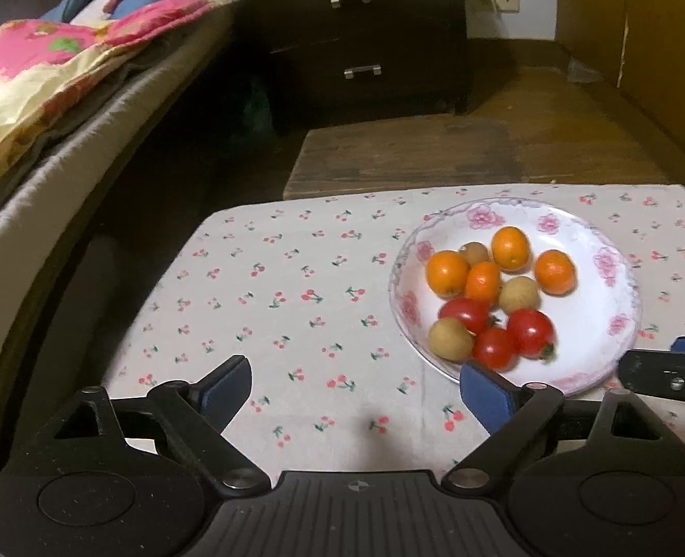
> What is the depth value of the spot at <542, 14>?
99.6 cm
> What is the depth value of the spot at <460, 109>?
96.4 cm
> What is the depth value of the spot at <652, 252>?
27.0 cm
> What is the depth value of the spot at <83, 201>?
33.6 cm
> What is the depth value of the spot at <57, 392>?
26.0 cm
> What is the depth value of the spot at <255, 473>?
6.5 cm
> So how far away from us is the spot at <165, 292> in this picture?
35.5 cm
